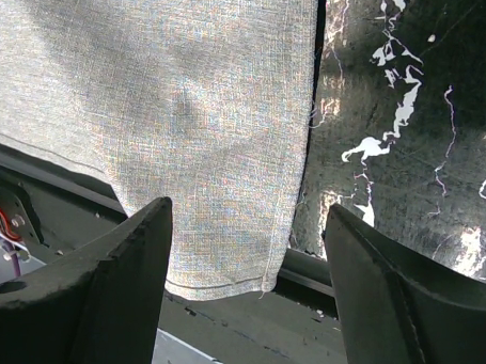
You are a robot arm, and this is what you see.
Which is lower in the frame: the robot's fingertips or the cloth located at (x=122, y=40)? the robot's fingertips
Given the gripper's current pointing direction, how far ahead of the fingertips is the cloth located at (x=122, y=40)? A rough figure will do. 4 inches
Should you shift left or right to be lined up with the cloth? left
